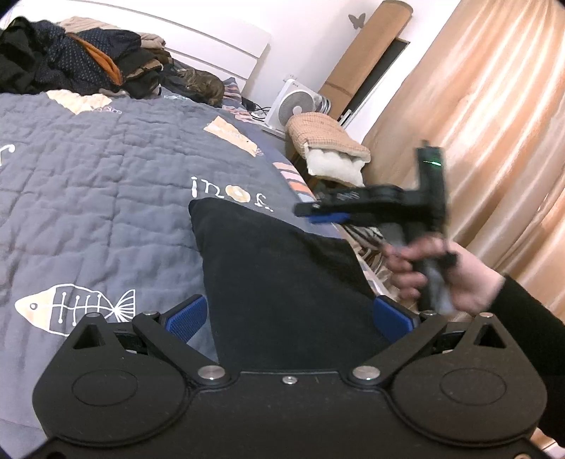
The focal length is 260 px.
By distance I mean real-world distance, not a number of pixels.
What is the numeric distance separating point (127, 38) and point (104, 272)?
0.881 m

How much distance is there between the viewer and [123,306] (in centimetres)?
21.1

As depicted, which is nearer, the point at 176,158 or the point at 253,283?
the point at 253,283

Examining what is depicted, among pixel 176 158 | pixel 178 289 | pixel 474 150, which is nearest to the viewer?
pixel 178 289

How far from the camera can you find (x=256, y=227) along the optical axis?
330 mm

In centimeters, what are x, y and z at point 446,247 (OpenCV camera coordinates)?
(15.2, 1.3, 22.5)

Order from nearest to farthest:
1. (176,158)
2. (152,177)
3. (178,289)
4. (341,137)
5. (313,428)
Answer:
(313,428), (178,289), (152,177), (176,158), (341,137)

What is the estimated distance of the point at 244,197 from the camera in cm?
52.1

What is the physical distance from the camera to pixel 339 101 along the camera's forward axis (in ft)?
5.104

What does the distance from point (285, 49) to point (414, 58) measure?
84.5 centimetres

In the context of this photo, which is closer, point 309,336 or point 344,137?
point 309,336

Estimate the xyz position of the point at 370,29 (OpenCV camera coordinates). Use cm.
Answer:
(56.0, -141.8, 136.5)

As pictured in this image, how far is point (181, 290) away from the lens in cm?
27.2

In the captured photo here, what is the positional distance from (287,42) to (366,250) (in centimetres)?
142.6

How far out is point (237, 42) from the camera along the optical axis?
127.2 cm

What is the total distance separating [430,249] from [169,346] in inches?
9.51

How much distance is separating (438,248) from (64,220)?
0.417m

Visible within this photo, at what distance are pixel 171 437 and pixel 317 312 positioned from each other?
237 mm

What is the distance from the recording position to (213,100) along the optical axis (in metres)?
1.039

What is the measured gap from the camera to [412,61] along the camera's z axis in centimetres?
121.3

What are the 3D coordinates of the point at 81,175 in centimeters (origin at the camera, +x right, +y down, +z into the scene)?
(-31.3, -8.8, 29.9)

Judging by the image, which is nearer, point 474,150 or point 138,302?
point 138,302

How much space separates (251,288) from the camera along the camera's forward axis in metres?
0.255
